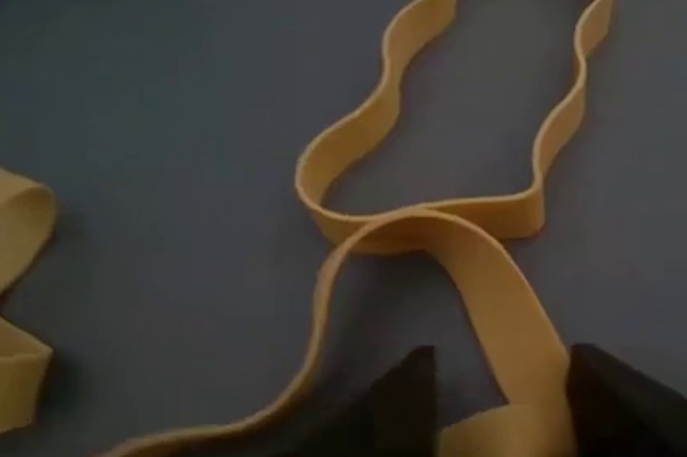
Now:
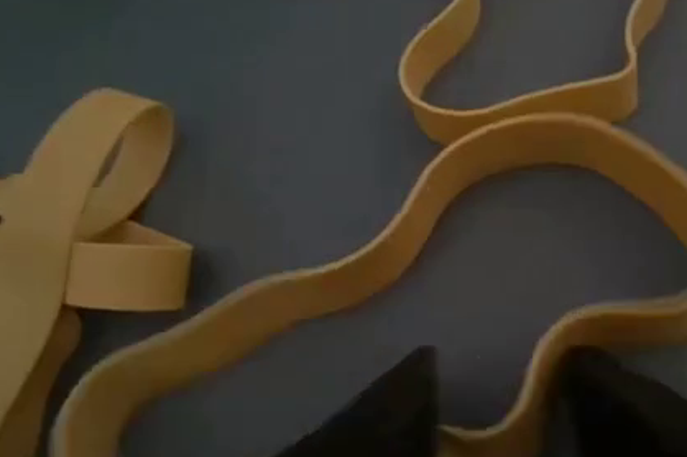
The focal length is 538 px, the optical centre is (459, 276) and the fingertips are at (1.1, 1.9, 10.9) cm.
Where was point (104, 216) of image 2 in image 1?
out of view
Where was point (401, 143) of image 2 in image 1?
[298, 249]
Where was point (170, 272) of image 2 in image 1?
[20, 381]
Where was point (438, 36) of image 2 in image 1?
[341, 140]
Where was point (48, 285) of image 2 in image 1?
out of view
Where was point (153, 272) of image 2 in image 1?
[0, 385]
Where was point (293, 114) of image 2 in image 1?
[187, 206]
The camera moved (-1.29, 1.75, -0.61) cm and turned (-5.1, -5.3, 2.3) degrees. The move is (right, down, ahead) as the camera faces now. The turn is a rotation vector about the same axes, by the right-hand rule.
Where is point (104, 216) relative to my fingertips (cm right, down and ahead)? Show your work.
Same point in image 1: out of view, so can't triangulate
Depth by eye: about 13.6 cm
Right of the camera = (x - centre x) * depth / focal length = (104 - 459) * 13.6 / 538 = -9.0 cm
Down from the camera = (y - centre y) * depth / focal length = (216 - 276) * 13.6 / 538 = -1.5 cm
From the fingertips = (right, down, depth) - fingertips = (-9.0, -1.5, 13.6) - (1.1, 1.9, 10.9) = (-10.1, -3.4, 2.7) cm
Between the fingers? no
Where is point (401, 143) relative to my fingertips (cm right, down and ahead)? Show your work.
Same point in image 1: (298, 249)
Lens distortion: small
With the camera's turn undone = (298, 249) rotated by (5.1, 5.3, -2.3) degrees = (348, 207)
Parallax in y = 207 - 143 = 64 px
Pixels from centre = 207 - 276 = -69 px
Depth = (focal length * move down - pixels from centre * move ahead) / parallax = (538 * 1.75 - (-69) * (-0.61)) / 64 = (941.5 - 42.09) / 64 = 899.41 / 64 = 14.1 cm
Right of the camera = (x - centre x) * depth / focal length = (401 - 459) * 14.1 / 538 = -1.5 cm
Down from the camera = (y - centre y) * depth / focal length = (143 - 276) * 14.1 / 538 = -3.5 cm
From the fingertips = (right, down, depth) - fingertips = (-1.5, -3.5, 14.1) - (1.1, 1.9, 10.9) = (-2.6, -5.4, 3.2) cm
Between the fingers? no
